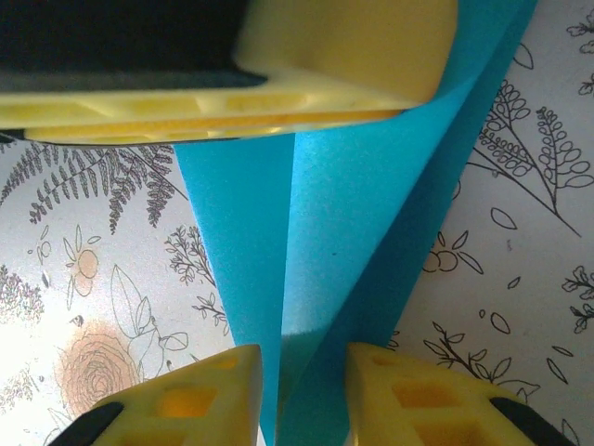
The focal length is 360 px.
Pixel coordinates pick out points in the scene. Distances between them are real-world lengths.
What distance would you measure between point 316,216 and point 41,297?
0.415 ft

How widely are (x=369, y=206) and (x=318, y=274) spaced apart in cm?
2.0

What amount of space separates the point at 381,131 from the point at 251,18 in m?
0.05

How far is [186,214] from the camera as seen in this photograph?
116mm

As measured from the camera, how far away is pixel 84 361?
0.13m

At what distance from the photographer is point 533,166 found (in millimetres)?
80

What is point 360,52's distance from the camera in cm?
3.4

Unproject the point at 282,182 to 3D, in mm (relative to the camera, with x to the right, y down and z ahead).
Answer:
(-5, -11, 97)

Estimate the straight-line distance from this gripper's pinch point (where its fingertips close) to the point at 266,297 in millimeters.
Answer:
19

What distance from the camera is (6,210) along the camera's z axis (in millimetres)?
152

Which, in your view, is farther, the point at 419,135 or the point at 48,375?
the point at 48,375

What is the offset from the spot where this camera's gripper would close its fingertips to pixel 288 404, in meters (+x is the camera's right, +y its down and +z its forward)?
(-0.004, 0.011, -0.001)

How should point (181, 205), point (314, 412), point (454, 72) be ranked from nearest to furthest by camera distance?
point (454, 72), point (314, 412), point (181, 205)

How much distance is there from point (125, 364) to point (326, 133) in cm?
10.6

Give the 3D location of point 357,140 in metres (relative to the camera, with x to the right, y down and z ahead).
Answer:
(0.012, -0.017, 0.076)

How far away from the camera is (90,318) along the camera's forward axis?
0.433 ft

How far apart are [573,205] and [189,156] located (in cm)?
9.6

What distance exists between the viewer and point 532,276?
80mm

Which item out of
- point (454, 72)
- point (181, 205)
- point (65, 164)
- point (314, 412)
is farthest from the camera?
point (65, 164)

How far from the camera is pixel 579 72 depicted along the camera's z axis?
77 millimetres

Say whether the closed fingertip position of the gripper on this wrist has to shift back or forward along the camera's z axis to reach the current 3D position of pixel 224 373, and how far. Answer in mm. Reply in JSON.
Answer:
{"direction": "back", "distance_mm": 19}

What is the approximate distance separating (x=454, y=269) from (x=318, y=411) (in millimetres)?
50

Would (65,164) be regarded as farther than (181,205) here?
Yes

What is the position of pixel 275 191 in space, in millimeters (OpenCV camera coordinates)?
(-7, -8, 98)

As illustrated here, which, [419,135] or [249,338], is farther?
[249,338]

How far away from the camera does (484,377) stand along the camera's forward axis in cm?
8.3

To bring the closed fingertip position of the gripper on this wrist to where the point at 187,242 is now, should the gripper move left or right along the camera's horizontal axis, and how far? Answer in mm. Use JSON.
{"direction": "left", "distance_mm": 37}
